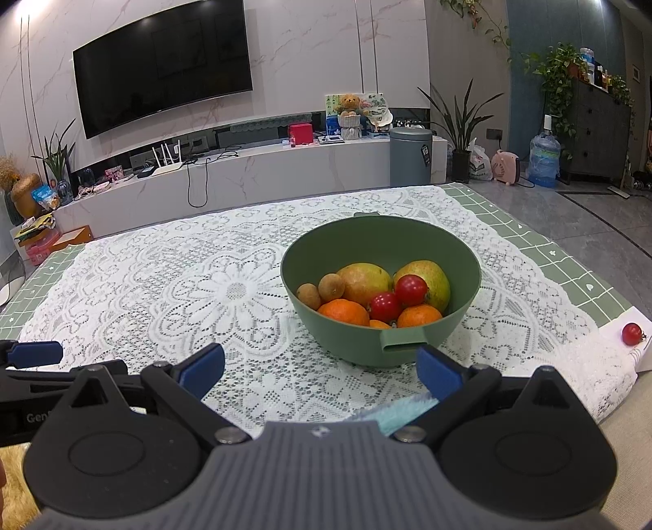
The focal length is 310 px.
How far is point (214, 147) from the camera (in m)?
1.86
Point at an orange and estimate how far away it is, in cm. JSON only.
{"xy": [340, 310], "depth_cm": 25.7}
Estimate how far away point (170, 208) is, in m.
1.74
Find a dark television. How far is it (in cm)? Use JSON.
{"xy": [184, 54], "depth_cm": 136.3}
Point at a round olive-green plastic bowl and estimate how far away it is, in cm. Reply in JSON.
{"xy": [388, 241], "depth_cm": 37.9}
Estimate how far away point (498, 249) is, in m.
0.43
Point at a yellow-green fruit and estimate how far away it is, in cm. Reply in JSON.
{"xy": [438, 297], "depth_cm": 29.2}
